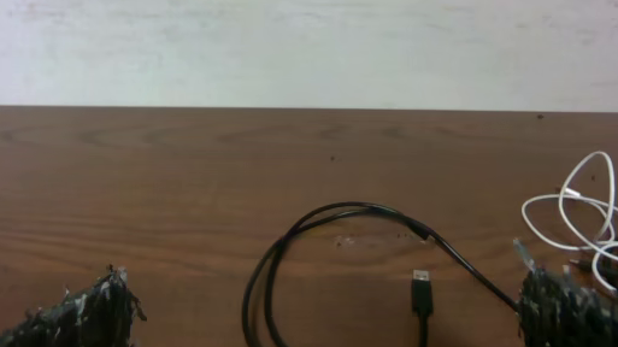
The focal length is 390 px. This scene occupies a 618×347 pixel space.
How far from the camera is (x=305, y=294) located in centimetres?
30.6

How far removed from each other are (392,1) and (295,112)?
20.8cm

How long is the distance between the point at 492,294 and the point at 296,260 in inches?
6.25

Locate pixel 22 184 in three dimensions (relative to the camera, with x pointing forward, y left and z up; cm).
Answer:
(43.2, 31.5, -1.3)

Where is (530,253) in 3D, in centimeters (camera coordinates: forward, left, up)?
(34.0, -19.6, -7.1)

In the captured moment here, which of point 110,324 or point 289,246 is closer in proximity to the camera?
point 110,324

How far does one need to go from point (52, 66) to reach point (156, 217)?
36.5cm

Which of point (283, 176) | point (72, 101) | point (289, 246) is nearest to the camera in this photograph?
point (289, 246)

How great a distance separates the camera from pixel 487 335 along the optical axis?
27.3 centimetres

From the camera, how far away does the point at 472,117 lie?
588 mm

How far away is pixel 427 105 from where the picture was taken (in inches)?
23.96

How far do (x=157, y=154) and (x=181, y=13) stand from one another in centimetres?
20.4

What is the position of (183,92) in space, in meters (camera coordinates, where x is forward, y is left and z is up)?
(0.599, 0.191, 0.124)

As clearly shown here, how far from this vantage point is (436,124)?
1.858 ft

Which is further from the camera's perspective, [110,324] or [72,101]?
[72,101]

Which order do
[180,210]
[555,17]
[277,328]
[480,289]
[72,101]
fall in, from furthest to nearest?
1. [72,101]
2. [555,17]
3. [180,210]
4. [480,289]
5. [277,328]

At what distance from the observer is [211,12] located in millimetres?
538

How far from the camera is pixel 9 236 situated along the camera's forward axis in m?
0.359

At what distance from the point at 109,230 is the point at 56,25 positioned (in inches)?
14.23

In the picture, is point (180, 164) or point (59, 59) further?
point (59, 59)

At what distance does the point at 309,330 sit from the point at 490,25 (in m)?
0.492

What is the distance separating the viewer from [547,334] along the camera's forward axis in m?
0.077

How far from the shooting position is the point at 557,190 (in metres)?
0.422
